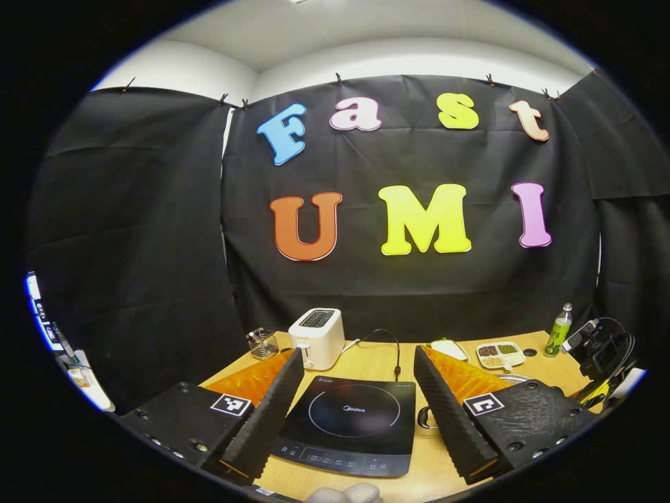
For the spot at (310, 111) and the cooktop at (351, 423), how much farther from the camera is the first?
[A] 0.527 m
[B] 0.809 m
A
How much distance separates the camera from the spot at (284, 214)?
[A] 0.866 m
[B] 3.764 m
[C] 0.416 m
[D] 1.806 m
A
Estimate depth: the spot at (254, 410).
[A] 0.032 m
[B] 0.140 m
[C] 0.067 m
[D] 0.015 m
C
